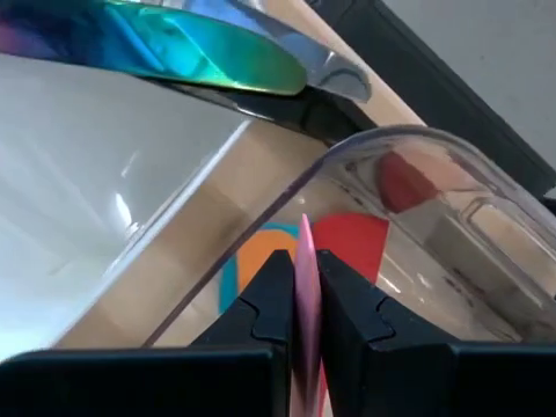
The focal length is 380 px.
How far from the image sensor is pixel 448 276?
209 millimetres

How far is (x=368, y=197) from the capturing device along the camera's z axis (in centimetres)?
19.5

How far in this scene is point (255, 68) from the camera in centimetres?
10.3

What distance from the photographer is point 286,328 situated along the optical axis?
0.212ft

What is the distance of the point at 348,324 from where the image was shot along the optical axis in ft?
0.231

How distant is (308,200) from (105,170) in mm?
99

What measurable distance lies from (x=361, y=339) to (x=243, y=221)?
132 millimetres

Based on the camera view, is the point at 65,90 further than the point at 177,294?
No

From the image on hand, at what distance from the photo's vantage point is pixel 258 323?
65 millimetres

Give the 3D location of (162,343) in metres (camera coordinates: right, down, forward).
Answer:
(-0.060, 0.071, 0.197)

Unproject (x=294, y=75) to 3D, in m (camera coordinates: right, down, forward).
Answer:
(0.004, -0.036, 0.101)

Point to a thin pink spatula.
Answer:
(305,257)

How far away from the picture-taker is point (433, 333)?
0.065 metres

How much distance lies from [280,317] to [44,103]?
6.48 inches

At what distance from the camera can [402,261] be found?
0.205 m

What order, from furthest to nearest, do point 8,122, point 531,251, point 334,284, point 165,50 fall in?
point 531,251, point 8,122, point 165,50, point 334,284

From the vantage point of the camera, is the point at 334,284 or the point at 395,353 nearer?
the point at 395,353

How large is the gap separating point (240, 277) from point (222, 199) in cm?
3.9
